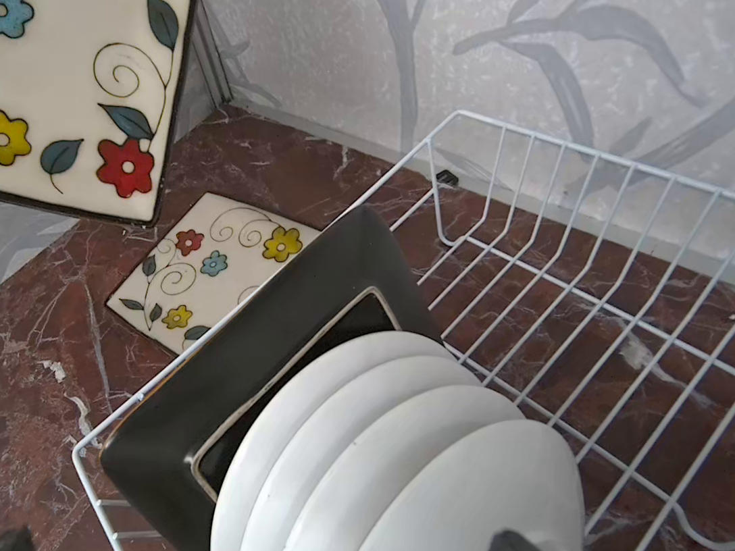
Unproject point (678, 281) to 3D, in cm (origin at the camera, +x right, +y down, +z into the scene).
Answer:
(26.2, 0.6, 48.4)

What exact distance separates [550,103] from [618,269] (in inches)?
6.42

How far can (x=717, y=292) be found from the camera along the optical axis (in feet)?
1.552

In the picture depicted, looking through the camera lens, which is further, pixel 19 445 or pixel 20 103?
pixel 19 445

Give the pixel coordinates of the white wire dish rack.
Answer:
(669,182)

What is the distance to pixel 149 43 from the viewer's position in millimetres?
305

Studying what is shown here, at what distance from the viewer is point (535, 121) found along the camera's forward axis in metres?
0.534

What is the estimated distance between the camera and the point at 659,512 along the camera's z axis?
36.8 centimetres

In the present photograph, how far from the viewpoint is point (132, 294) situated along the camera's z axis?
1.679ft

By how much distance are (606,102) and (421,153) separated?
215 mm

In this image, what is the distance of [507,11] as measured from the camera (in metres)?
0.480

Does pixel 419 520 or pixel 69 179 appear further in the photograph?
pixel 69 179

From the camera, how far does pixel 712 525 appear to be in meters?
0.363

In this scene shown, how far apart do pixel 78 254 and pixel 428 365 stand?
1.834 ft

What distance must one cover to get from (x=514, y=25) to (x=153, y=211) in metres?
0.379

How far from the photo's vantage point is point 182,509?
0.706 ft

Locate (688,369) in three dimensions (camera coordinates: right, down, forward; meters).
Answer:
(0.241, 0.070, 0.430)

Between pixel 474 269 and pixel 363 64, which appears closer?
pixel 474 269

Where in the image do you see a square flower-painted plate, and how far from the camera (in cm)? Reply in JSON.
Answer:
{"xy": [15, 43], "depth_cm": 26.1}
